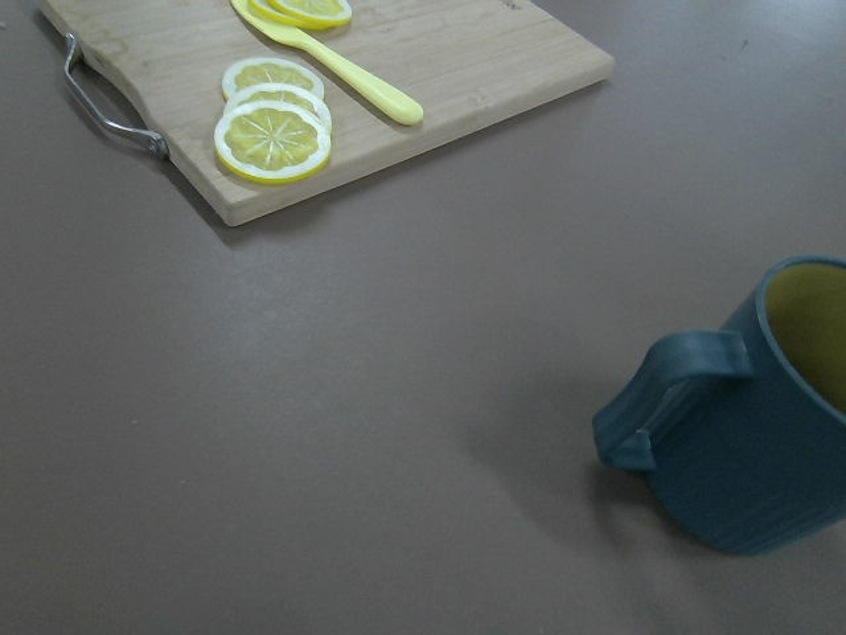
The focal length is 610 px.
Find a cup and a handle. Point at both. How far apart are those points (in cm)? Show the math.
Cup: at (730, 416), depth: about 21.9 cm
Handle: at (682, 356), depth: about 21.5 cm
Difference across the image: about 2.9 cm
Depth difference = 21.9 - 21.5 = 0.4 cm
Distance = sqrt(difference across the image^2 + depth difference^2) = sqrt(2.9^2 + 0.4^2) = 2.9 cm
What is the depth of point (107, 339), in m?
0.258
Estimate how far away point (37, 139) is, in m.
0.321
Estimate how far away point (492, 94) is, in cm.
40.1
